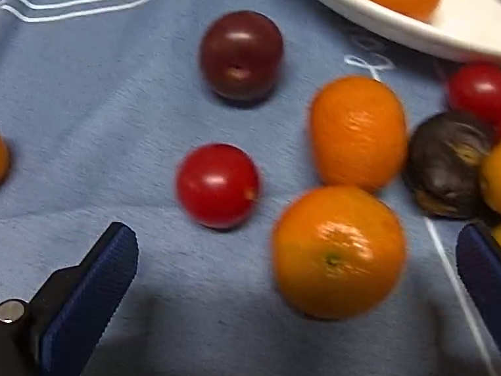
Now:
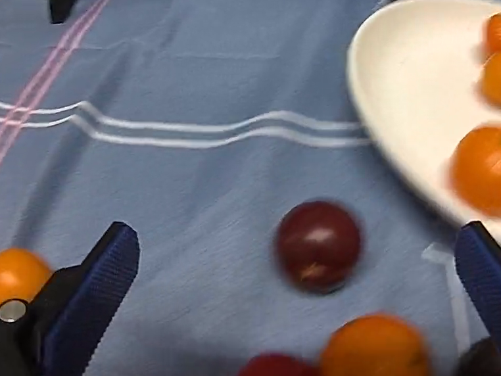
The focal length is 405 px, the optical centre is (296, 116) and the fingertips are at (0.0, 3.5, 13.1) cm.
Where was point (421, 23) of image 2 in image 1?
out of view
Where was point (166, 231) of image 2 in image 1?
[98, 73]
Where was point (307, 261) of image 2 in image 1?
[231, 59]
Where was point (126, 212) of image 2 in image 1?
[60, 70]
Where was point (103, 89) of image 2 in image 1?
out of view
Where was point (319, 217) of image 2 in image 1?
[240, 23]
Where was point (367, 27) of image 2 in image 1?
out of view
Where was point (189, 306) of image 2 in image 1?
[126, 132]
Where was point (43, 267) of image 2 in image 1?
out of view
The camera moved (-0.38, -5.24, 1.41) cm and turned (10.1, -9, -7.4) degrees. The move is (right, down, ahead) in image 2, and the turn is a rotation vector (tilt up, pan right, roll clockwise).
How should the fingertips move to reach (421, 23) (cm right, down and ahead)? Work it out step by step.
Same point in image 1: out of view, so can't triangulate
Depth by eye ≈ 30.1 cm
Right of the camera ≈ 9.8 cm
Down from the camera ≈ -7.2 cm
Offset = (right, down, depth) − fingertips = (9.8, -7.2, 30.1) − (0.0, 3.5, 13.1) = (9.8, -10.7, 17.0) cm
If I closed now, would that point be between the fingertips? no
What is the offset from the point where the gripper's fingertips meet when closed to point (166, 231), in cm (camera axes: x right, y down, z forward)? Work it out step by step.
Same point in image 1: (98, 73)
Lens distortion: too large to triangulate
Depth by eye ≈ 18.3 cm
Right of the camera ≈ -6.3 cm
Down from the camera ≈ 5.5 cm
Offset = (right, down, depth) − fingertips = (-6.3, 5.5, 18.3) − (0.0, 3.5, 13.1) = (-6.3, 2.0, 5.2) cm
If I closed now, would that point be between the fingertips? no
